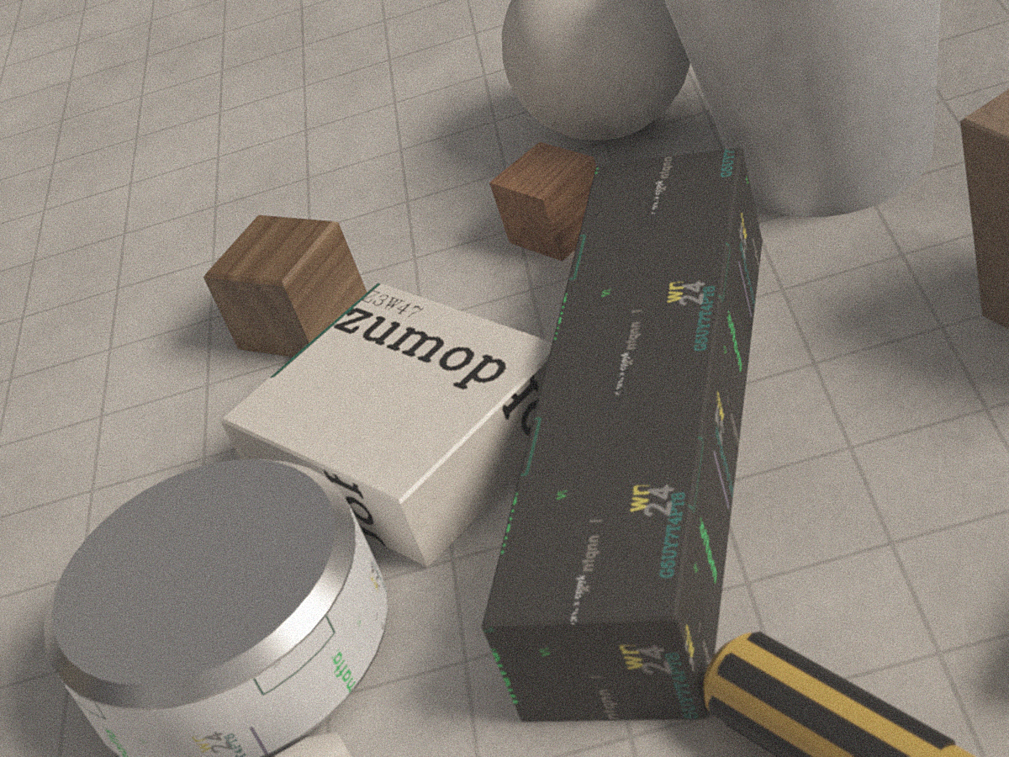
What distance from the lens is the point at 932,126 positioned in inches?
20.48

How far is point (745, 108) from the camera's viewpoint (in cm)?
49.9

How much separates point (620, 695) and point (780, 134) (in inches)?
7.67

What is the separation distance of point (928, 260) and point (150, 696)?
25.7 centimetres

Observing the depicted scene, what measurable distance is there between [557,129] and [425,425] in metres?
0.160

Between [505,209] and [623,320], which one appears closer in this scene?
[623,320]

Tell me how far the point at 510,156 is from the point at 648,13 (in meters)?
0.081

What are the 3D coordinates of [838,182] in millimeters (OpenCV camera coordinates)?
(103, -60, 510)

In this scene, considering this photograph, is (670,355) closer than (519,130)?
Yes

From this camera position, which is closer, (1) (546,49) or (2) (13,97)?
(1) (546,49)

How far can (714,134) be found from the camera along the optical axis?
0.575 metres

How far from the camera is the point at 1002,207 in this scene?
1.411ft

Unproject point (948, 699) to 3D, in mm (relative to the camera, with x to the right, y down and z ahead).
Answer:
(100, 72, 373)

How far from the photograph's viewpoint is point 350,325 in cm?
50.1

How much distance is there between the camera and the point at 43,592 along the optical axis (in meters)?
0.487

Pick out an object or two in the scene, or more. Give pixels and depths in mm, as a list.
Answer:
- can (219, 612): 408 mm

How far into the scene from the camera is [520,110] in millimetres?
623

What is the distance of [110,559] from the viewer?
435mm
